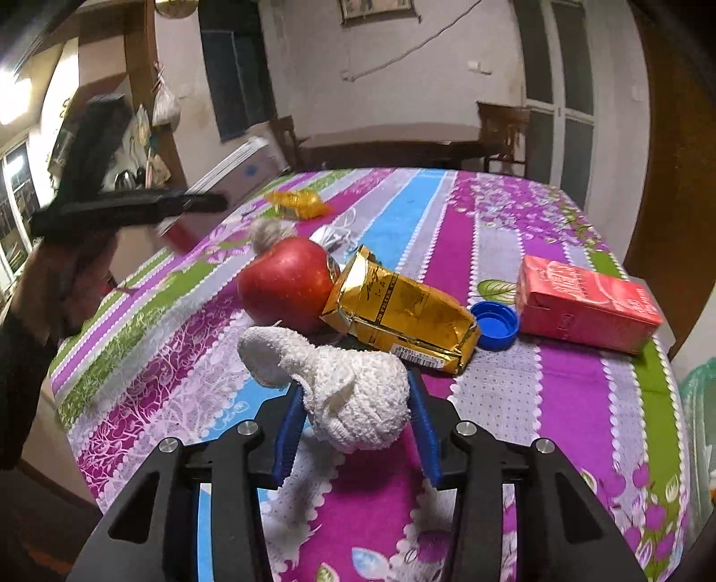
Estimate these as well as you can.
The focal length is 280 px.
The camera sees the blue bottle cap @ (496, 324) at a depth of 188 mm.
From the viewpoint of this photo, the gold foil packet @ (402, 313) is 165 mm away.
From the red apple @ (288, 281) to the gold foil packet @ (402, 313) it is 74 mm.
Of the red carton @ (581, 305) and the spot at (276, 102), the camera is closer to the red carton @ (581, 305).
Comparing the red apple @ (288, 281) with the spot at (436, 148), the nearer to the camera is the red apple @ (288, 281).
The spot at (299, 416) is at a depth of 94 mm.
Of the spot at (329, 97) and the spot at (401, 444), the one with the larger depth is the spot at (329, 97).
